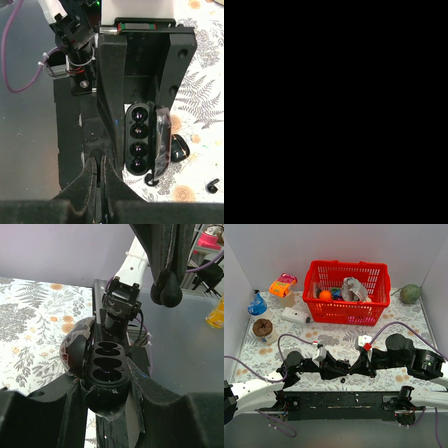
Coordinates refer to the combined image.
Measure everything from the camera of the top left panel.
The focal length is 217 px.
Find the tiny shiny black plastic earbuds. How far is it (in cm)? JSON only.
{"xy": [179, 148], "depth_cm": 40.9}
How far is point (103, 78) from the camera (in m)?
0.179
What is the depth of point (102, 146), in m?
0.462
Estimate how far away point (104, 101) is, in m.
0.199
